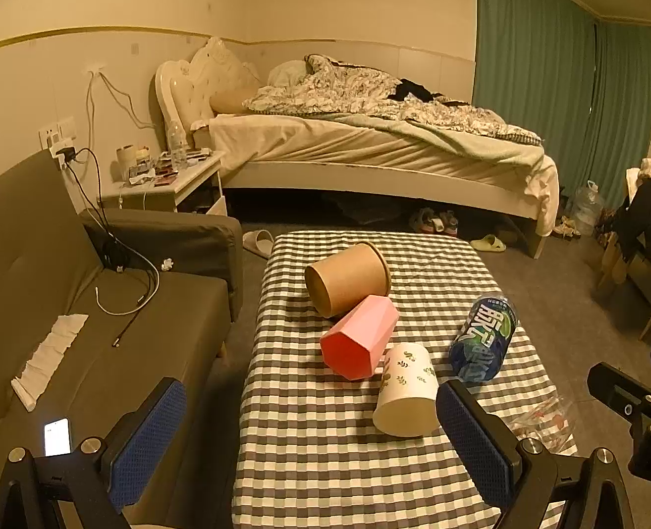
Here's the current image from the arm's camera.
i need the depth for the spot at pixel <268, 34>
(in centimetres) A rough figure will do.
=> It's about 215 centimetres away.
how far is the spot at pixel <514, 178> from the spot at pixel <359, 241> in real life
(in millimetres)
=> 1230 millimetres or so.
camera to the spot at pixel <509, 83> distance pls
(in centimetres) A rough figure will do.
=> Roughly 220 centimetres from the viewpoint.
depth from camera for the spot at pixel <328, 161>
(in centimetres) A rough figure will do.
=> I'd estimate 138 centimetres.
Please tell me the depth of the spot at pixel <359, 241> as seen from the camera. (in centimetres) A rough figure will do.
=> Around 55 centimetres.
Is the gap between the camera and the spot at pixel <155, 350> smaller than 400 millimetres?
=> no
